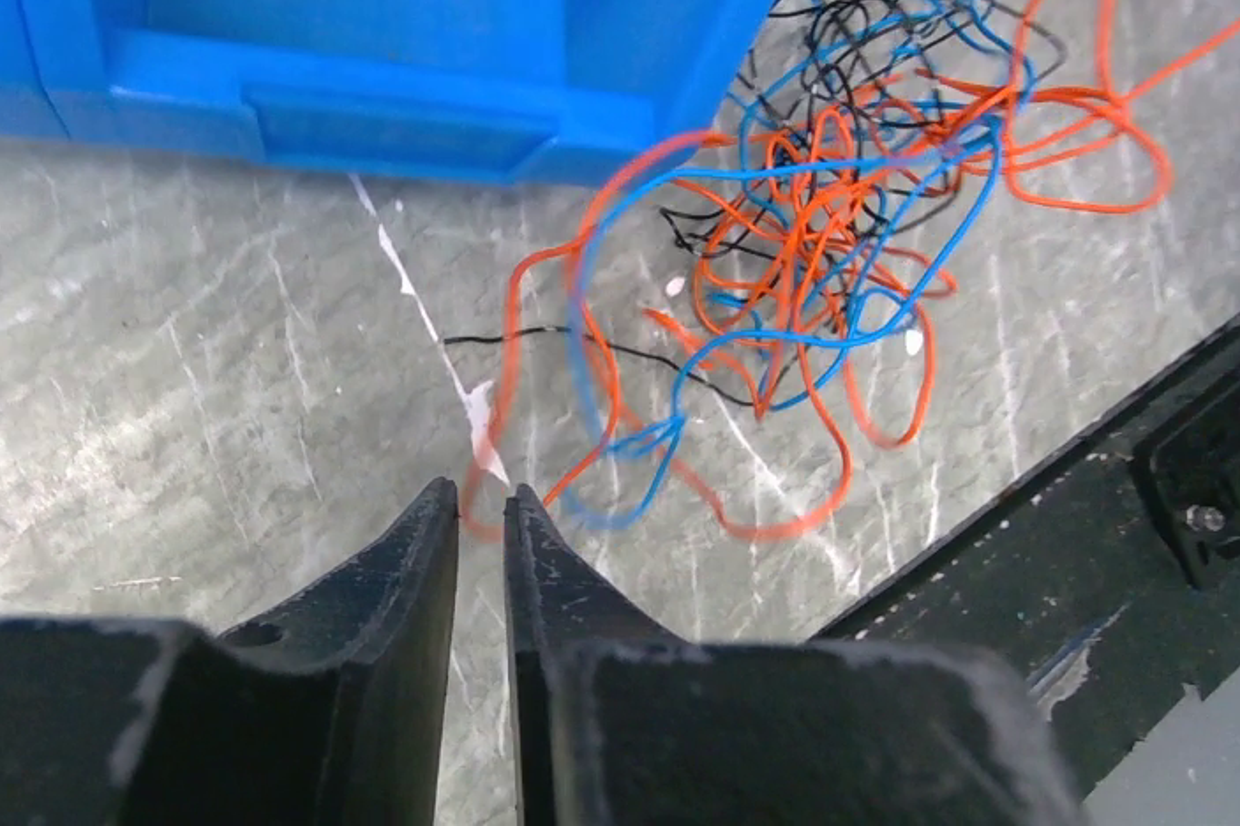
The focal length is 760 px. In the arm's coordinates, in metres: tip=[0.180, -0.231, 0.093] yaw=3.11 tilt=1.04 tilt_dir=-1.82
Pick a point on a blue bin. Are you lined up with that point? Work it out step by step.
Blue bin: pixel (574, 67)
Where the gripper would land if lowered vertically: (397, 495)
Offset right in the picture ≈ 0.050 m
Offset up in the picture ≈ 0.137 m
Picture right, in the arm's axes = (cos(yaw), sin(yaw)) = (cos(3.11), sin(3.11)) = (-1.000, 0.032)
Picture up, in the arm's axes = (-sin(yaw), cos(yaw)) = (-0.032, -1.000)
Move = offset right · picture right + offset up · picture up = 0.050 · (-1.000, 0.032) + 0.137 · (-0.032, -1.000) = (-0.054, -0.135) m
Goal = tip + move = (0.180, -0.231) + (-0.054, -0.135) = (0.126, -0.366) m
Distance to move = √((-0.054)² + (-0.135)²) = 0.145 m
Lined up (within 0.02 m)? 0.145 ≥ 0.02, so no
